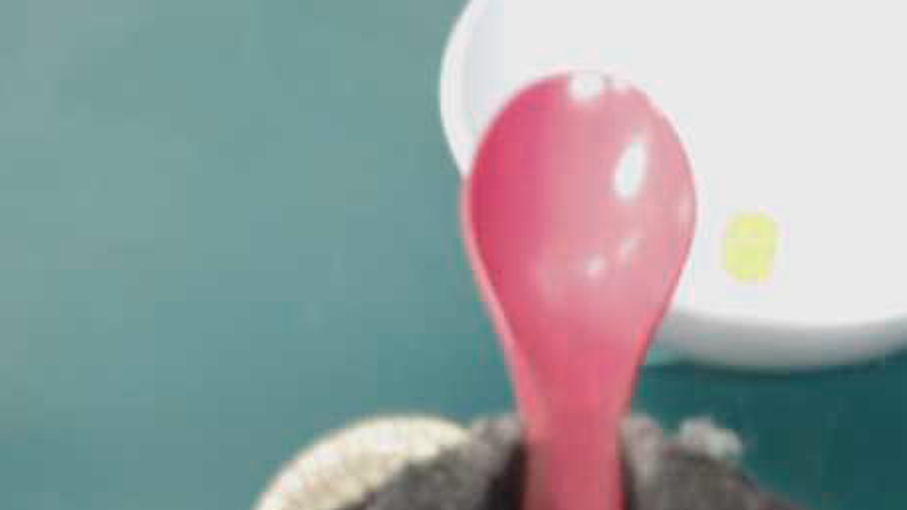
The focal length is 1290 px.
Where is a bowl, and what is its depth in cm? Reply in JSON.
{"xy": [858, 58], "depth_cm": 35.2}
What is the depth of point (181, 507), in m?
0.299
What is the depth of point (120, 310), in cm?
33.6
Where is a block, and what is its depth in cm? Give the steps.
Pixel: (753, 245)
Edges: (752, 213), (752, 282)
Size in the image = 282 - 213 = 69 px
True size ≈ 1.8 cm
Depth = focal length · true size / size in the image = 1290 · 1.8 / 69 = 33.7 cm
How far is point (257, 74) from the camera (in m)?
0.396
